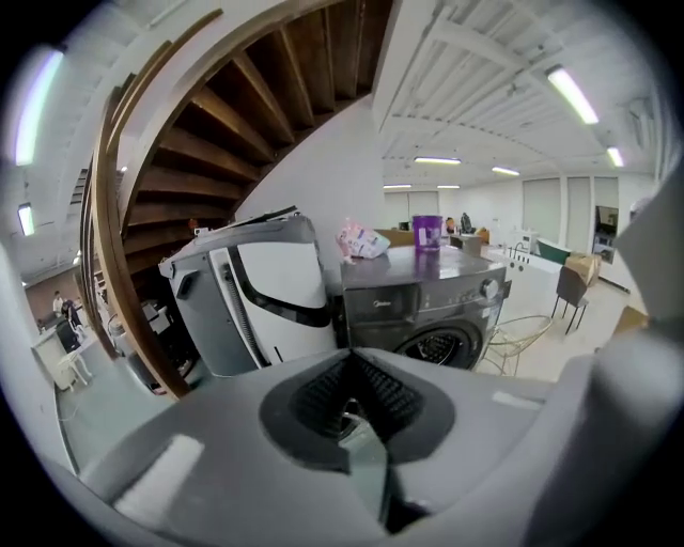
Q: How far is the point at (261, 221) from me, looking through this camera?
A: 63.0 centimetres
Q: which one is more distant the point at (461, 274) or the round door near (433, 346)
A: The round door near (433, 346)
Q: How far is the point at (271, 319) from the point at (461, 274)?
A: 67.0 centimetres
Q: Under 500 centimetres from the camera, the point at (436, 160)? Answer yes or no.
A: Yes
